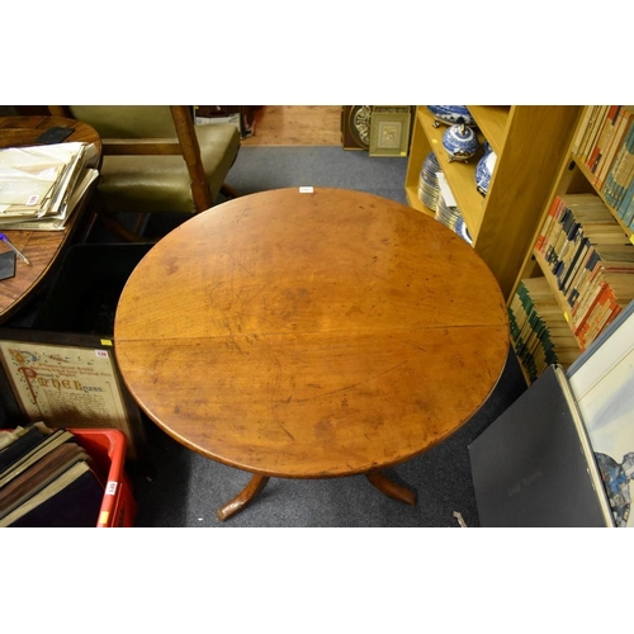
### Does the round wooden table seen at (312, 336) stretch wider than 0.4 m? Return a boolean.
true

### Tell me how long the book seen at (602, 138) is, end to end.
0.19 m

